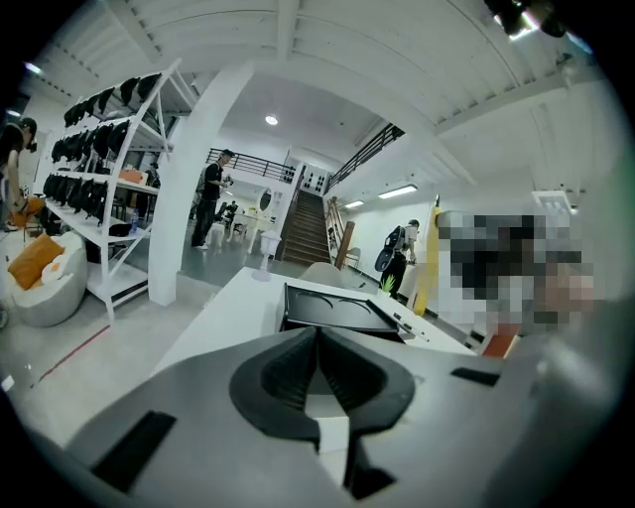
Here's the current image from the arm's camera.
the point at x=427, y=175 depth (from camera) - 2.495 m
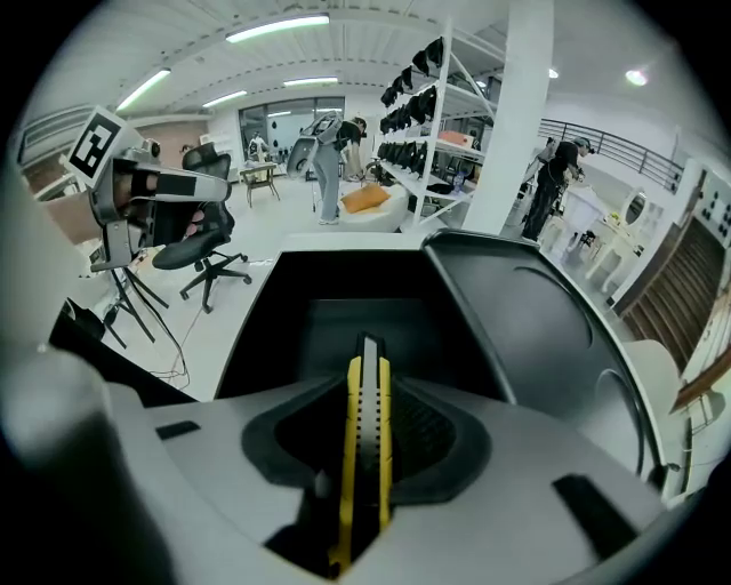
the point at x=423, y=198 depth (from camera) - 1.252 m
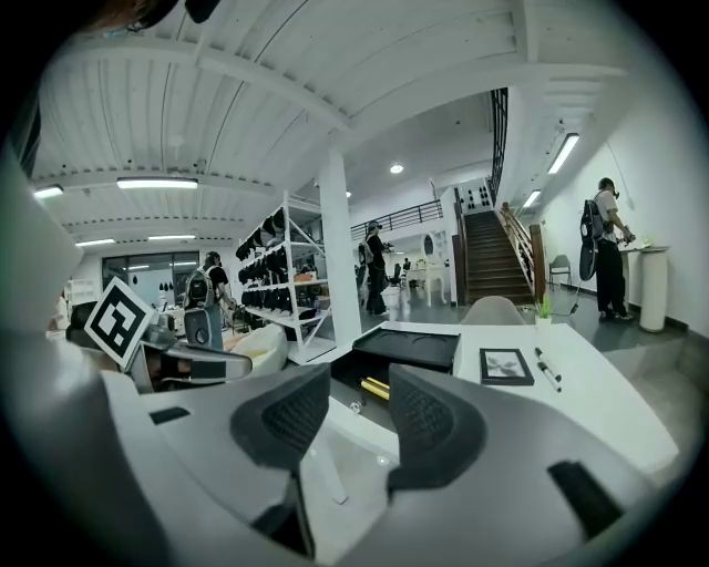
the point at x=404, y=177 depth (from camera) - 6.483 m
